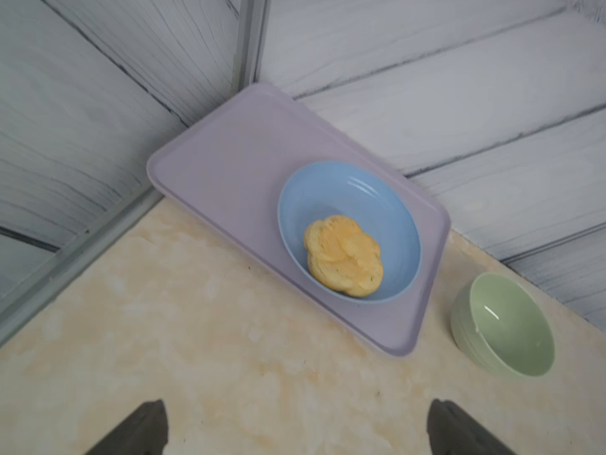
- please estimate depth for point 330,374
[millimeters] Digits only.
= 287
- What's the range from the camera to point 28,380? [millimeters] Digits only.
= 209
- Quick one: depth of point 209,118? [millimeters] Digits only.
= 386
